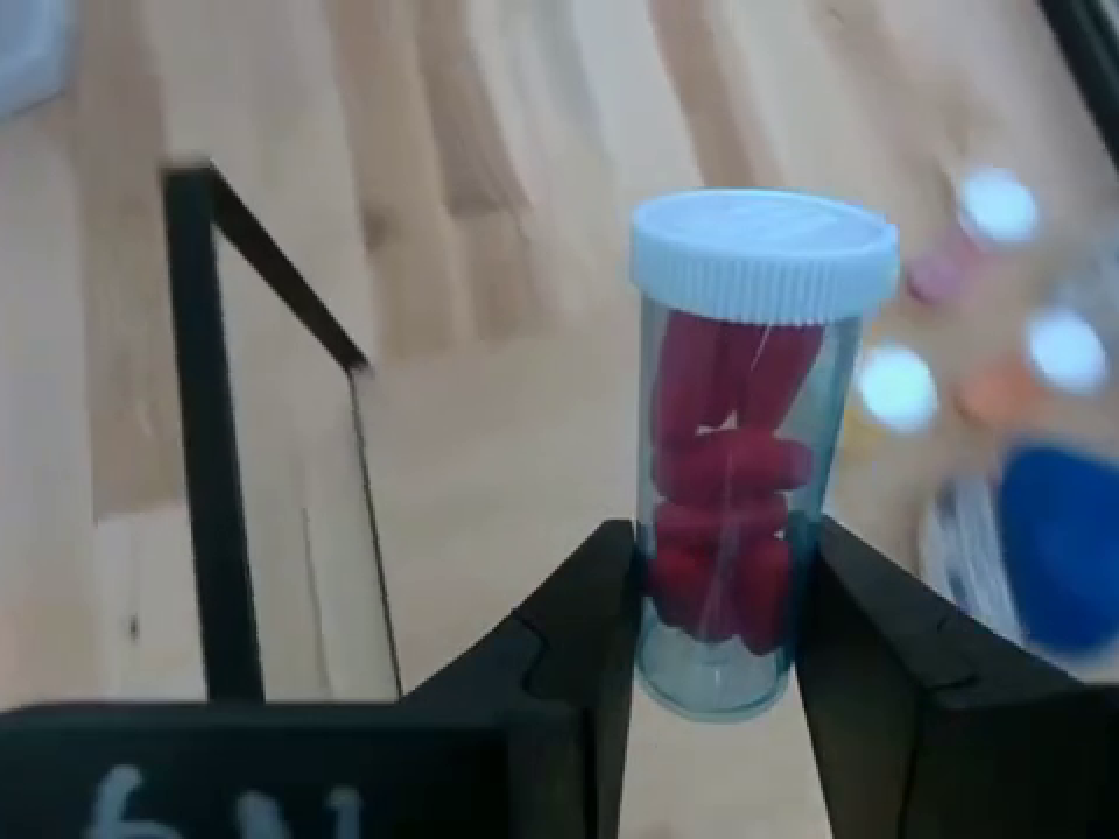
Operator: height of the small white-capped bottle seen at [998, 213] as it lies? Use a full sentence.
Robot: In this pose, the height of the small white-capped bottle seen at [998, 213] is 6.2 centimeters.
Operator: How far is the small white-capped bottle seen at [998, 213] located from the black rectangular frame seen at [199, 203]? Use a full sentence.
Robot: distance from the small white-capped bottle seen at [998, 213] to the black rectangular frame seen at [199, 203] is roughly 25.8 centimeters
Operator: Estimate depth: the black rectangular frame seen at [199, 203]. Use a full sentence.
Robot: The black rectangular frame seen at [199, 203] is at a depth of 17.9 centimeters.
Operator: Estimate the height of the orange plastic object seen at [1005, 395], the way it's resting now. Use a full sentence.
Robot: The orange plastic object seen at [1005, 395] rises 5.0 centimeters from the work surface.
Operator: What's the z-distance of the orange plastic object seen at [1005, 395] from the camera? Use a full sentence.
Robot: Looking through the camera, the orange plastic object seen at [1005, 395] is about 29.6 centimeters away.
